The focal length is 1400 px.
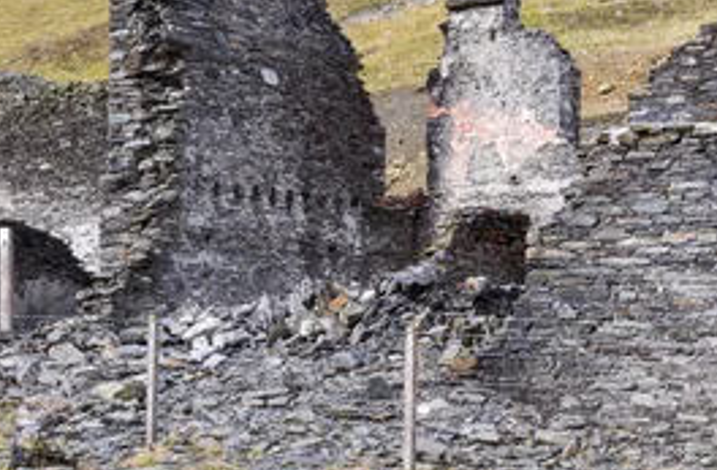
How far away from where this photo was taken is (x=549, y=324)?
1592 centimetres

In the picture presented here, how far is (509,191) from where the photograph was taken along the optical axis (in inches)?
1072

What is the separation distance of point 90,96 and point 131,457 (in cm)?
1891

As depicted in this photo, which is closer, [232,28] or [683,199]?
[683,199]

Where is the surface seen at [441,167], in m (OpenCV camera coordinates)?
(1.64, -1.35, 28.21)

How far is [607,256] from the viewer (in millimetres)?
15810

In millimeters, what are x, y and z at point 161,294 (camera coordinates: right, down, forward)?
(-2721, 824, 19252)

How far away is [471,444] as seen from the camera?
14754 millimetres

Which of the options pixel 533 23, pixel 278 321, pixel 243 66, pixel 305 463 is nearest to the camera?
pixel 305 463

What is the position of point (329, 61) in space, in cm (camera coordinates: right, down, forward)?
(-47, -282, 2301)

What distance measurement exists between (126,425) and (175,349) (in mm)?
1966

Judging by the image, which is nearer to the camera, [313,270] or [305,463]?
[305,463]

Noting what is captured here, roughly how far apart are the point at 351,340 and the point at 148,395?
2.61m

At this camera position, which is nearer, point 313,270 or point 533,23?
point 313,270

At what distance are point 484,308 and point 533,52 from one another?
11574 mm

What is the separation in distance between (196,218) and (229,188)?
2.87 ft

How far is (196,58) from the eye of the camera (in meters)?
20.0

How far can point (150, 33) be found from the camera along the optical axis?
64.8 feet

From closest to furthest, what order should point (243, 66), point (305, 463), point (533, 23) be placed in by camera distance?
1. point (305, 463)
2. point (243, 66)
3. point (533, 23)

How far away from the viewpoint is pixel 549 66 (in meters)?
27.2

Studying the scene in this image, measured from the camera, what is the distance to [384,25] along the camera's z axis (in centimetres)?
5473

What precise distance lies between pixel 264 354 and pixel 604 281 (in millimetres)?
4229

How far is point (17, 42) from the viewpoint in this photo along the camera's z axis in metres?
60.3
